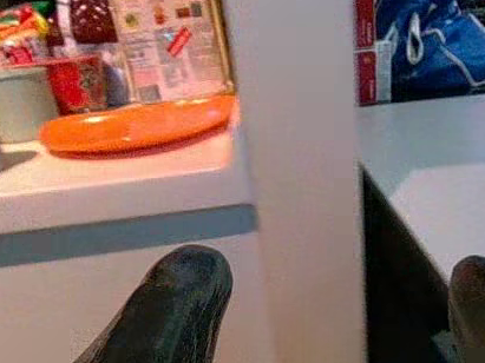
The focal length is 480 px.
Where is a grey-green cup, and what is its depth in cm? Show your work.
Position in the image: (17, 99)
Endpoints: (8, 70), (32, 139)
Size in the image = √((32 − 8)² + (139 − 70)²) = 73 px
True size ≈ 8.0 cm
Depth = focal length × true size ÷ size in the image = 480 × 8.0 ÷ 73 = 52.6 cm
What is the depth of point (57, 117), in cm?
60.4
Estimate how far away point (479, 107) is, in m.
0.821
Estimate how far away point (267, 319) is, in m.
0.473
